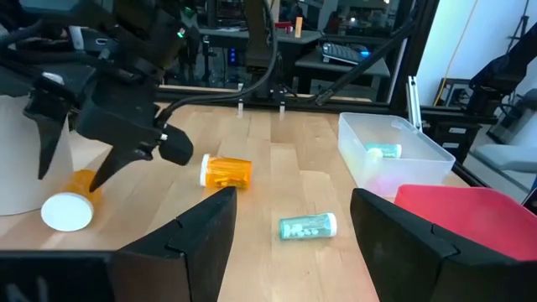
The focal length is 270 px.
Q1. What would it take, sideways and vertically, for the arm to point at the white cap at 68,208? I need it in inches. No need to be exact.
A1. left by 9, down by 4

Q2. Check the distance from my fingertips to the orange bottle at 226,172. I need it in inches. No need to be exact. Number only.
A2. 11

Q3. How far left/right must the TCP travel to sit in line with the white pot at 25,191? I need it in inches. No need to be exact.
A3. left by 11

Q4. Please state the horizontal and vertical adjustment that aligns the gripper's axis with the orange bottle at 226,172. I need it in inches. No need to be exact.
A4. left by 3, down by 4

